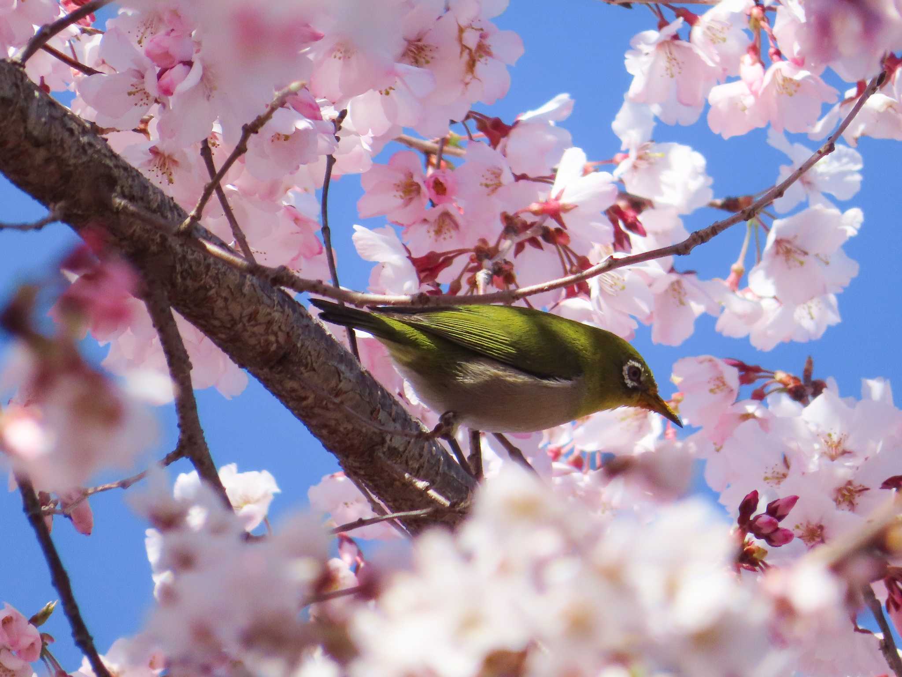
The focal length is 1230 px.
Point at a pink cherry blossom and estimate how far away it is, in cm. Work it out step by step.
Position in the image: (806, 255)
Edge pixels: (758, 294), (860, 212)
Size in pixels = √((860 - 758)² + (294 - 212)²) = 131 px
Physical size ≈ 3.9 cm
Depth = focal length × physical size / size in pixels = 1230 × 3.9 / 131 = 36.6 cm
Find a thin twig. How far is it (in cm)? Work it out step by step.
Position in the image: (328, 231)
Edge pixels: (339, 114), (357, 359)
Size in pixels = √((357 - 339)² + (359 - 114)²) = 246 px
Physical size ≈ 6.2 cm
Depth = focal length × physical size / size in pixels = 1230 × 6.2 / 246 = 31.0 cm
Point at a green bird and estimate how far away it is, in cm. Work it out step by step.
Position in the image: (508, 364)
Edge pixels: (321, 318), (678, 418)
Size in pixels = √((678 - 321)² + (418 - 318)²) = 371 px
Physical size ≈ 10.6 cm
Depth = focal length × physical size / size in pixels = 1230 × 10.6 / 371 = 35.1 cm
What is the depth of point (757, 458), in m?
0.333
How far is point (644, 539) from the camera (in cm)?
17.8
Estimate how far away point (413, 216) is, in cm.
34.2
